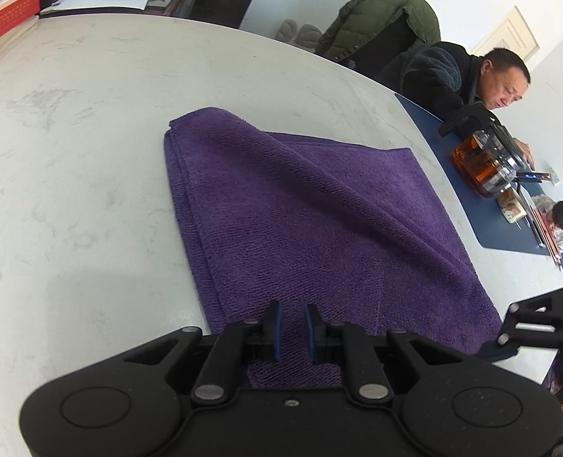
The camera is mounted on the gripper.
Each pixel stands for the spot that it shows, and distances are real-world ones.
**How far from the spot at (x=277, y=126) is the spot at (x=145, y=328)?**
Looks like 22.5 cm.

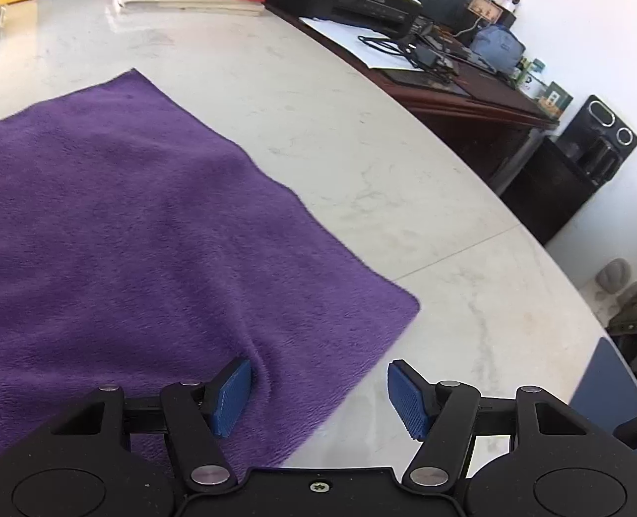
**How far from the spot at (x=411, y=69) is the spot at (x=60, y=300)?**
Looks like 78.3 cm.

